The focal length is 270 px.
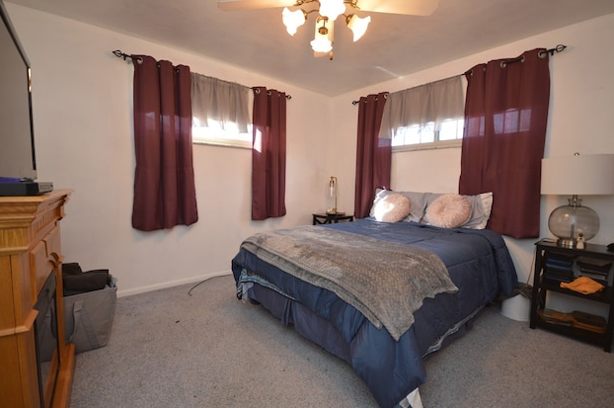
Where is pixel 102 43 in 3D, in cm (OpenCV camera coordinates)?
(-183, -142, 238)

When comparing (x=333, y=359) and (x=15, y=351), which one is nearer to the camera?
(x=15, y=351)

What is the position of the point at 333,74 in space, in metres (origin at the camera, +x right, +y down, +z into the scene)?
(0.32, -1.60, 3.35)

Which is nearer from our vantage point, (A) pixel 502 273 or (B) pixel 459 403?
(B) pixel 459 403

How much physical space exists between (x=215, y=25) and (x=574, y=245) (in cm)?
331

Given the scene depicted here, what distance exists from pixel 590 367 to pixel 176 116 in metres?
3.78

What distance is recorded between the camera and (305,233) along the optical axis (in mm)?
2244

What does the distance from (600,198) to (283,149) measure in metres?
3.06

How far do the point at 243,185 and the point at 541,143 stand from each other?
9.87 feet

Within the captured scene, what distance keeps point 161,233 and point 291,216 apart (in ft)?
5.60

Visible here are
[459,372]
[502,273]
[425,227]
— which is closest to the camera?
[459,372]

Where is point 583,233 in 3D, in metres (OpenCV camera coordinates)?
(2.06, 0.22, 2.04)

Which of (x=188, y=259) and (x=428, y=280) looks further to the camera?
(x=188, y=259)

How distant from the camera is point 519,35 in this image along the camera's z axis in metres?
2.43

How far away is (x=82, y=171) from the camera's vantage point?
236 centimetres

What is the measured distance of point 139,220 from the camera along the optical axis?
2604 millimetres

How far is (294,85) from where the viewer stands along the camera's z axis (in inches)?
147

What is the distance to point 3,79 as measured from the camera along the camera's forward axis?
99 cm

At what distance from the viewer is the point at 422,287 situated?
1467 millimetres

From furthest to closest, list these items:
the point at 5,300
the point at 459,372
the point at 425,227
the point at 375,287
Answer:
the point at 425,227, the point at 459,372, the point at 375,287, the point at 5,300

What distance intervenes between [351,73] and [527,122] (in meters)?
1.88

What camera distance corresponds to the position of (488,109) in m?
2.64

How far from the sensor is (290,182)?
386 centimetres
